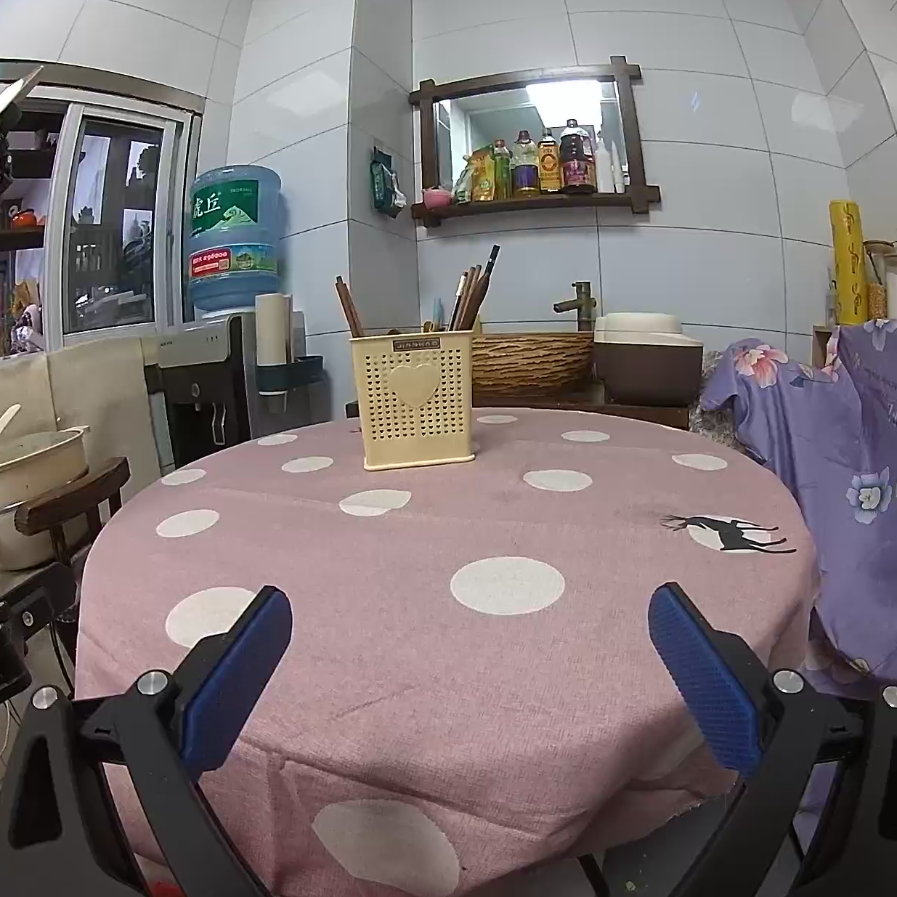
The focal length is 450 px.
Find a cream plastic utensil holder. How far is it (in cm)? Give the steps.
Pixel: (414, 380)
Opposite edges: (359, 404), (471, 394)
Apparent size = √((471 - 359)² + (404 - 394)²) = 112 px
True size ≈ 12.9 cm
Distance from the camera = focal length × true size / apparent size = 450 × 12.9 / 112 = 51.8 cm
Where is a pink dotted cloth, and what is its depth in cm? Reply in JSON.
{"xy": [470, 711], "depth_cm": 17.1}
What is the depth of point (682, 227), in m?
1.078
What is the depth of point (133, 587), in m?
0.256
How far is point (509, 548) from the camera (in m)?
0.315
